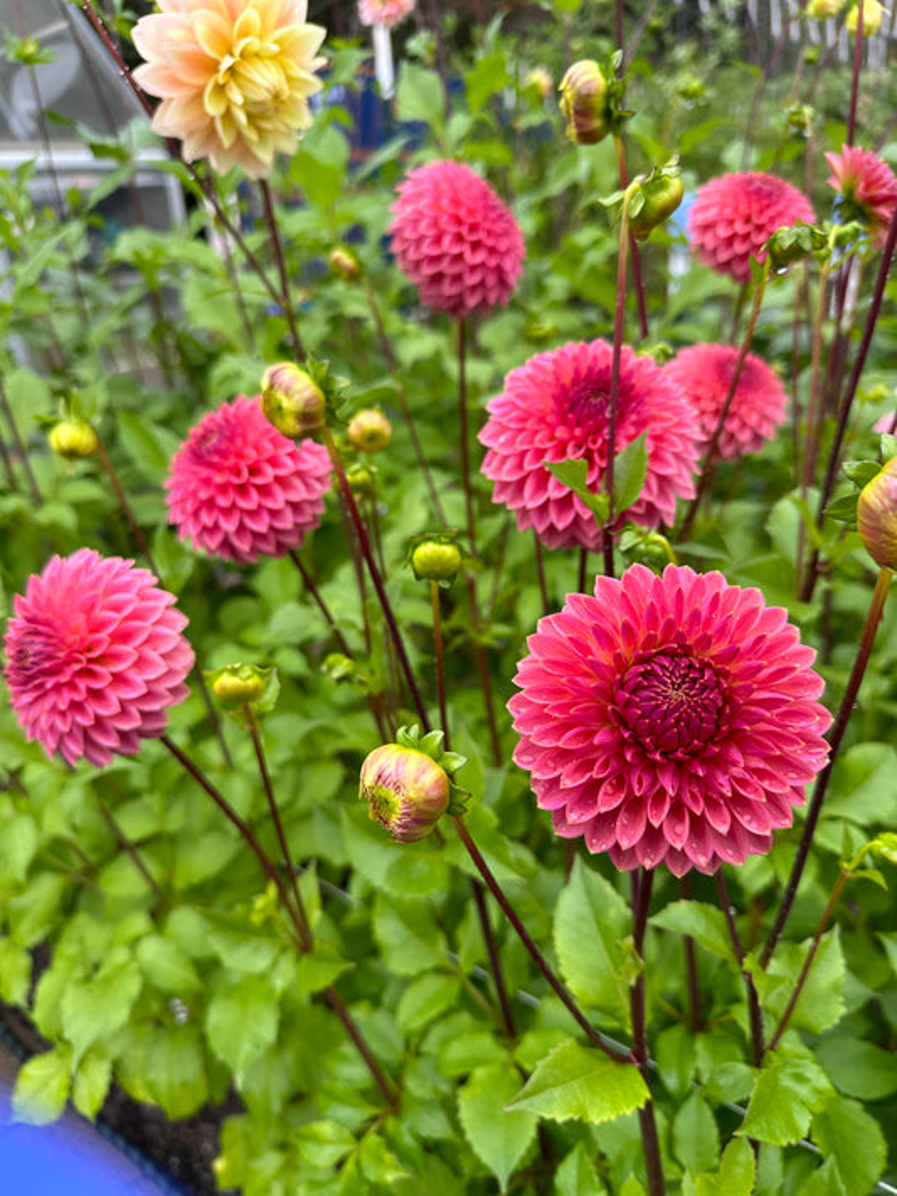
Question: For this image, determine the depth of the small pink flower bud at [404, 791].
[a] 35cm
[b] 11cm
[c] 6cm
[d] 19cm
Answer: a

Question: Is it the pink bloom facing camera at [670, 720] or the green leaf at [594, 942] that's closer to the camera?
[a] the green leaf
[b] the pink bloom facing camera
Answer: b

Question: Is it the case that point [312, 381] lies farther from the camera than point [638, 688]?
[a] No
[b] Yes
Answer: b

Question: is the camera less than 90cm away from point [182, 22]
[a] Yes
[b] No
Answer: a

Question: Let me know whether point [529, 483] is farther from the camera than 60cm.
[a] Yes
[b] No
Answer: b

Question: Distance from the small pink flower bud at [404, 791] to the pink bloom facing camera at [670, 720]?
[a] 29cm
[b] 5cm
[c] 16cm
[d] 9cm
Answer: d

